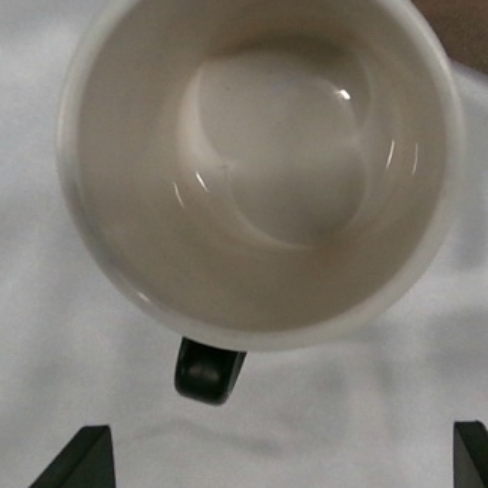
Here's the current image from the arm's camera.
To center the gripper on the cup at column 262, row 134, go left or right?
That's left.
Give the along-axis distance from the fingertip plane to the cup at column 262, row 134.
The cup at column 262, row 134 is 6.8 cm ahead.
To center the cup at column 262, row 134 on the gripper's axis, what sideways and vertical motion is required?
Go 1.2 cm left and 8.5 cm up.
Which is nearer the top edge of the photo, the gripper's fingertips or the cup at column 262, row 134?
The cup at column 262, row 134 is closer to the top edge than the gripper's fingertips.
